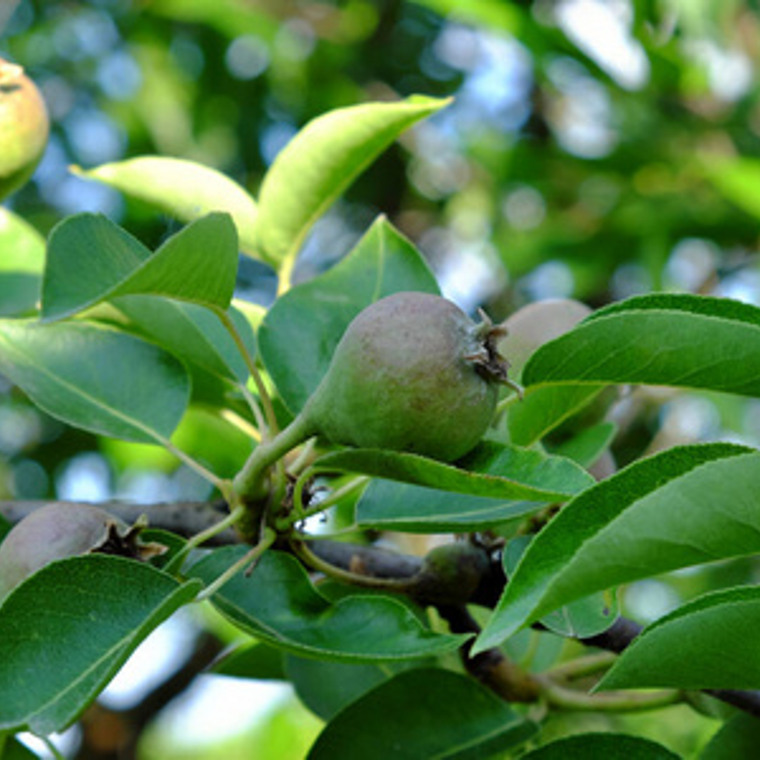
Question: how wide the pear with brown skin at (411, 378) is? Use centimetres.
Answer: 2.8

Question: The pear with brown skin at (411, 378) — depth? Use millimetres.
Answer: 323

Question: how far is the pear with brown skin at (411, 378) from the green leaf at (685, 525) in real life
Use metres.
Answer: 0.055

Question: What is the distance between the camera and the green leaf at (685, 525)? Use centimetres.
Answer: 29.2

